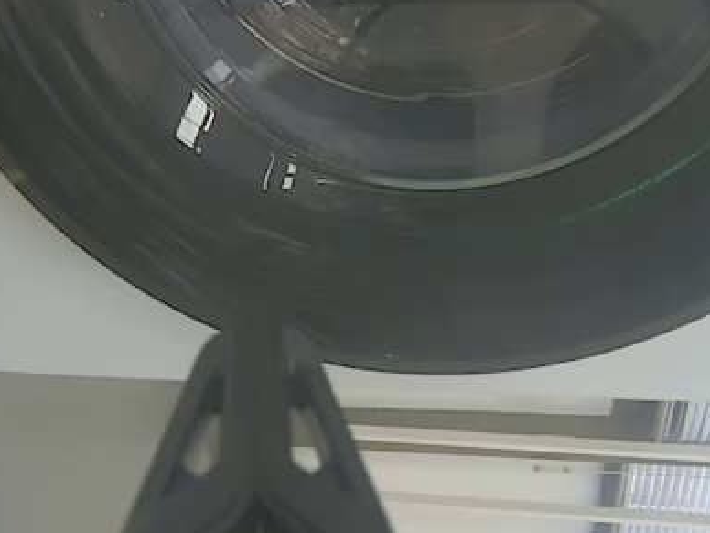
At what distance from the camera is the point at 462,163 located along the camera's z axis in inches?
17.05

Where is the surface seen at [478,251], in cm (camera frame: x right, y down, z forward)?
(5.7, -0.7, 42.3)

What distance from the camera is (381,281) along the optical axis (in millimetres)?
429

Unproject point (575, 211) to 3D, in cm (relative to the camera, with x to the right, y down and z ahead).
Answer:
(10.0, -2.5, 41.5)

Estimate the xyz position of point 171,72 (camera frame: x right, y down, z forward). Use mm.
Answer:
(-86, -91, 412)

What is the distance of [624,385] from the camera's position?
1.658ft

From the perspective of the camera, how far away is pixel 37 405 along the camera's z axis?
3.152 ft

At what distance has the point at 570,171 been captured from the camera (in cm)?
41.6

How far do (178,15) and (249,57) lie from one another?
44 millimetres

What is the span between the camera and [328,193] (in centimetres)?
43.2

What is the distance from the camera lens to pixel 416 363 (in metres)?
0.451

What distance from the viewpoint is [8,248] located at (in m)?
0.489

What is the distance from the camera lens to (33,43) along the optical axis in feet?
1.215
